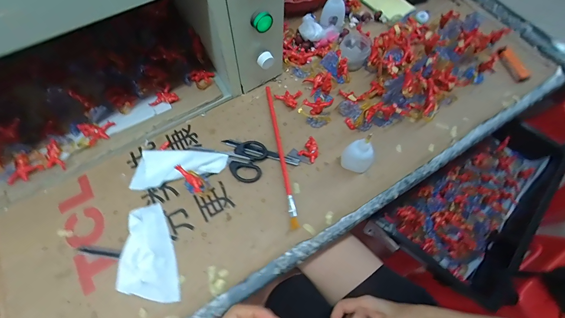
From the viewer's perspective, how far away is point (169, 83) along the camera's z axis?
493mm

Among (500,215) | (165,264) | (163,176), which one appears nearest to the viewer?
(165,264)

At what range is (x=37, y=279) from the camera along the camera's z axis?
0.38m

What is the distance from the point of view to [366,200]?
0.45 m

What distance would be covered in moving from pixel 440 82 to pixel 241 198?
0.40 metres

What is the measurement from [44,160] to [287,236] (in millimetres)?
383

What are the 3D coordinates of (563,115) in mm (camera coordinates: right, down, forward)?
(830, -129, 831)

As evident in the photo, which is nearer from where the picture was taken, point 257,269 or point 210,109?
point 257,269

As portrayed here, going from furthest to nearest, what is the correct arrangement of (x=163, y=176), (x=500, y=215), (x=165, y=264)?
(x=500, y=215) → (x=163, y=176) → (x=165, y=264)

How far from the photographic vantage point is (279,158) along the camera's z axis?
0.46 m

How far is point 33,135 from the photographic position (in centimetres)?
44.7

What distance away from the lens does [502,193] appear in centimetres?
68.7

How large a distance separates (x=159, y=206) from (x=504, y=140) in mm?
787

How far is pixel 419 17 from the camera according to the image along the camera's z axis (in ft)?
1.94

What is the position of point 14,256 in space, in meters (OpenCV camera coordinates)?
(-0.374, 0.136, 0.394)

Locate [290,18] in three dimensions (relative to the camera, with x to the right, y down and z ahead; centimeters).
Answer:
(1.6, -28.7, 57.8)

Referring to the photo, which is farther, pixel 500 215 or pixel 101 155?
pixel 500 215

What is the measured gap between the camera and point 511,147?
745 millimetres

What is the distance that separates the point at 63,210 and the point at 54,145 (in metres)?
0.10

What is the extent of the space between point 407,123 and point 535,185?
466mm

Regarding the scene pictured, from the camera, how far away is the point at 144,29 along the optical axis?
51.6 centimetres

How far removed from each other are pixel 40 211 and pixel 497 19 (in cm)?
91.3
